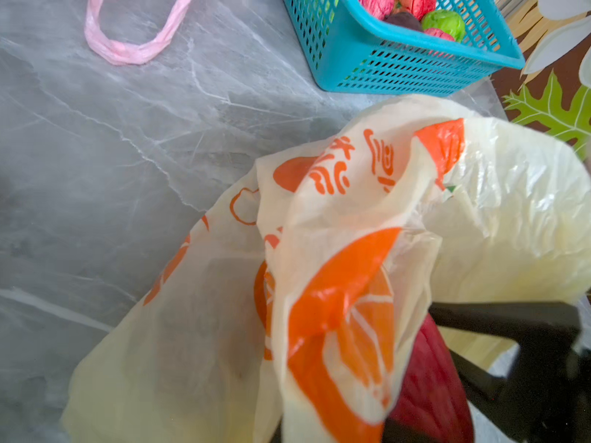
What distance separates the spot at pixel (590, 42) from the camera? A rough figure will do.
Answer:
around 434 millimeters
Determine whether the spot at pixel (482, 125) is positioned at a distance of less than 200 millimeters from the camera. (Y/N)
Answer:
Y
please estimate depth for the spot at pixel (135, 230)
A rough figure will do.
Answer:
around 181 millimeters
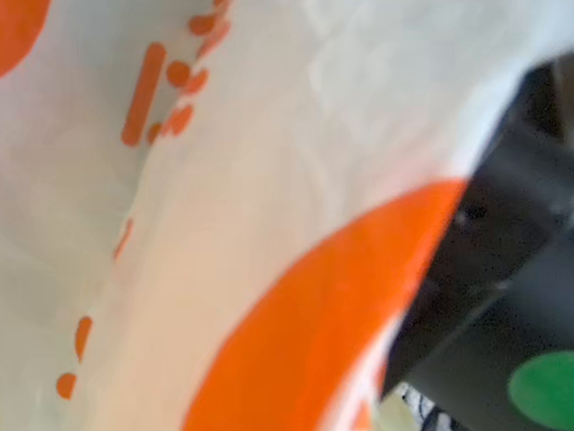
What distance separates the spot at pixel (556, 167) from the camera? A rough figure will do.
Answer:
around 80 millimeters
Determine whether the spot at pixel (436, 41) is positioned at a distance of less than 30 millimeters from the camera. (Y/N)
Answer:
N
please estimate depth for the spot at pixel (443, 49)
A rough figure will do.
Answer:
around 59 millimeters
